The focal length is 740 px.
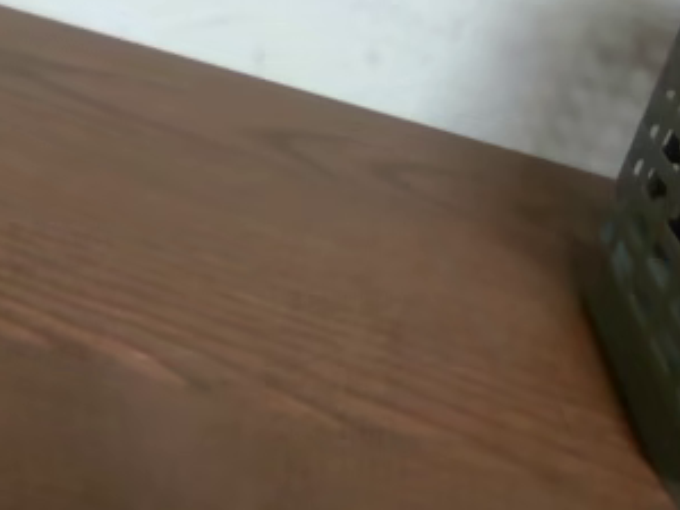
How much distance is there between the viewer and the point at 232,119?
0.536 m

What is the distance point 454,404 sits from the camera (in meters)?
0.365

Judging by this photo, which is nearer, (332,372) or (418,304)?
(332,372)

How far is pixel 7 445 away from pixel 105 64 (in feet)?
1.166

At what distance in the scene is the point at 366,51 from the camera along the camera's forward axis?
59.5cm

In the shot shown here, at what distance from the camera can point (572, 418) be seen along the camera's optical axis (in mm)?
383

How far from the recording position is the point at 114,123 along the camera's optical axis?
480 mm

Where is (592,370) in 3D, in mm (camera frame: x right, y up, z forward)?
(136, -62, 422)

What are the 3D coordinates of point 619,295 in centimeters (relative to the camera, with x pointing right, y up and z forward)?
(15.3, -2.2, 42.5)

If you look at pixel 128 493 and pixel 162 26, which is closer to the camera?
pixel 128 493

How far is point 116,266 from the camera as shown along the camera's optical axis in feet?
1.209

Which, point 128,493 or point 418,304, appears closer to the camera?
point 128,493

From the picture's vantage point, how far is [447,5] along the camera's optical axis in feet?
1.876

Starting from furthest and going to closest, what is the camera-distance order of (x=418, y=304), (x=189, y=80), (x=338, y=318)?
1. (x=189, y=80)
2. (x=418, y=304)
3. (x=338, y=318)

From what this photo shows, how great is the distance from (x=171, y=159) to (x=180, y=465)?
23.1 centimetres

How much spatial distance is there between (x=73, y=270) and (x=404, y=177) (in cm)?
26.3

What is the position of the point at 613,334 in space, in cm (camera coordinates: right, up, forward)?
(15.0, -4.3, 42.8)

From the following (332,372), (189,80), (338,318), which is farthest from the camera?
(189,80)

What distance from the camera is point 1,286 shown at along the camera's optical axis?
1.089 ft

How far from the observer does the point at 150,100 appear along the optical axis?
0.522m

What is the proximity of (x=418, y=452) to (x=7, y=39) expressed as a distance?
430mm

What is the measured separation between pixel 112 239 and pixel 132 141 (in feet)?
0.354

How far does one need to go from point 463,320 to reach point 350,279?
0.067 metres
